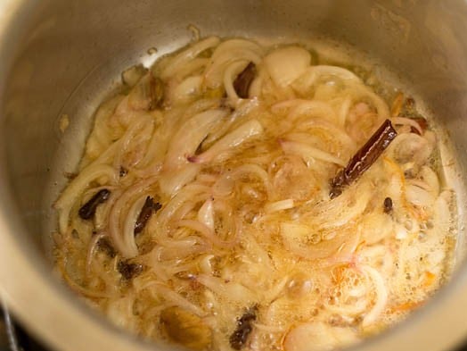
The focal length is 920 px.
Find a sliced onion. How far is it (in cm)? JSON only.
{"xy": [119, 215], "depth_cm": 35.0}
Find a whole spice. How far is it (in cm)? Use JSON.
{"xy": [363, 158], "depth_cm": 35.6}
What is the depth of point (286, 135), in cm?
36.7
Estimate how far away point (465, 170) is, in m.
0.354
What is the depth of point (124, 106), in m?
0.374
